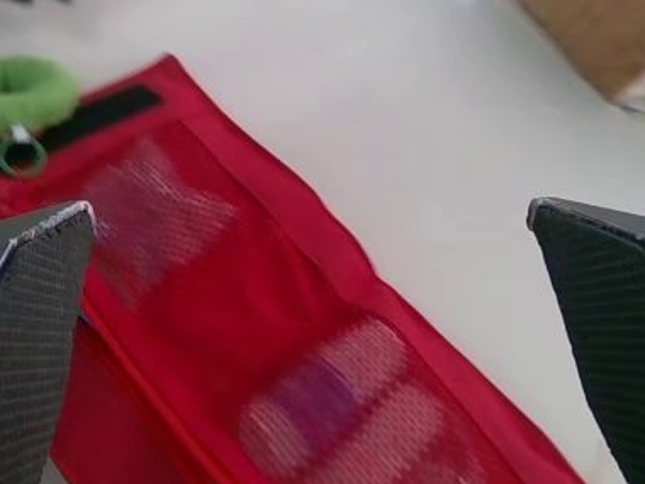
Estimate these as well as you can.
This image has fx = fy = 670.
- Give me the direct distance from point (257, 162) to point (102, 371). Measure in millimeters. A rough figure will do. Reply in plain English.
- About 146 millimetres apart.
- How far away from the viewer does point (102, 371) sit, in millimeters? A rough figure will do. Reply in plain English.
- Somewhere near 280 millimetres.
- Distance, point (213, 121) to point (627, 427), in millimeters? A rough figure will do. Reply in plain English.
- approx 322 millimetres
